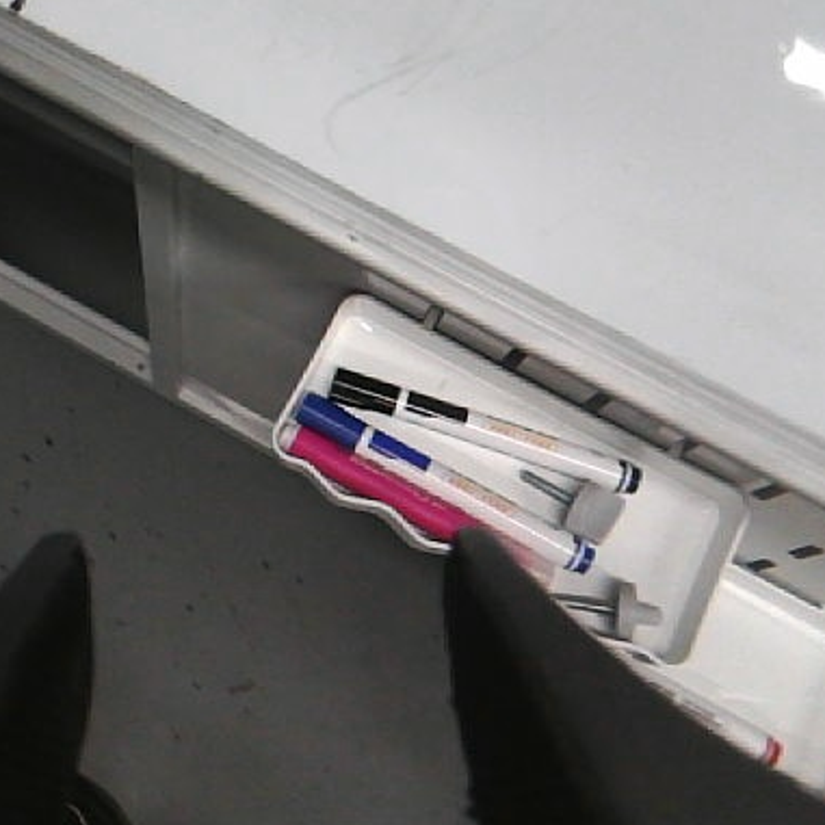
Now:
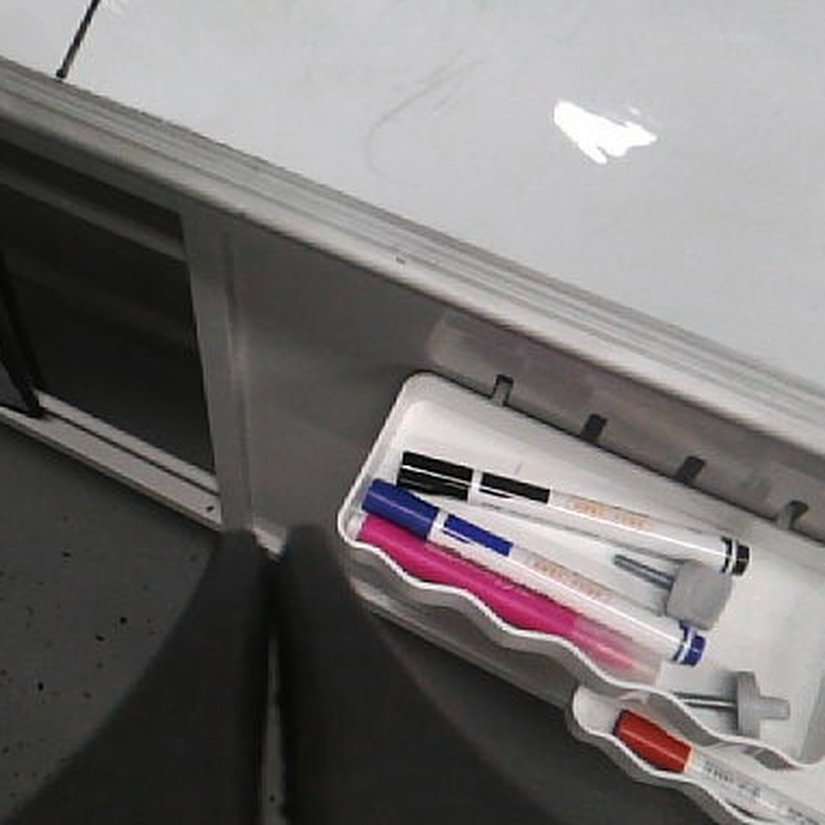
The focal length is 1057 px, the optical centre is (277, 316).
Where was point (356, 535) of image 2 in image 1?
[288, 448]
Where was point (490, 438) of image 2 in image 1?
[418, 356]
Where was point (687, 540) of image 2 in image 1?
[589, 462]
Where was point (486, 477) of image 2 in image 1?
[411, 395]
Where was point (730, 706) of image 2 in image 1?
[610, 611]
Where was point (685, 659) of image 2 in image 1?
[576, 567]
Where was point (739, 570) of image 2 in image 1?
[631, 490]
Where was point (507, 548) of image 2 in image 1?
[426, 464]
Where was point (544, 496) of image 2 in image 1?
[463, 416]
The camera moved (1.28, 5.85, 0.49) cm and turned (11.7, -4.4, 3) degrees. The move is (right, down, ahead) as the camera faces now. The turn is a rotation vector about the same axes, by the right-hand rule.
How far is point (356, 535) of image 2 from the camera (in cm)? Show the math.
Match in image 1: (288, 448)
Lens distortion: small
Corrected for the turn = (288, 448) rotated by (-11.7, 4.4, -3) degrees = (385, 674)
Disparity in y = 674 − 535 = 139 px
Pixels from centre = 674 − 316 = 358 px
Depth = (focal length × move down − pixels from centre × move ahead) / disparity = (1057 × 5.85 − 358 × 0.49) / 139 = (6183.45 − 175.42) / 139 = 6008.03 / 139 = 43.2 cm
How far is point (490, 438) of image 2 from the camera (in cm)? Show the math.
Match in image 1: (418, 356)
Lens distortion: small
Corrected for the turn = (418, 356) rotated by (-11.7, 4.4, -3) degrees = (515, 569)
Disparity in y = 569 − 438 = 131 px
Pixels from centre = 569 − 316 = 253 px
Depth = (focal length × move down − pixels from centre × move ahead) / disparity = (1057 × 5.85 − 253 × 0.49) / 131 = (6183.45 − 123.97) / 131 = 6059.48 / 131 = 46.3 cm
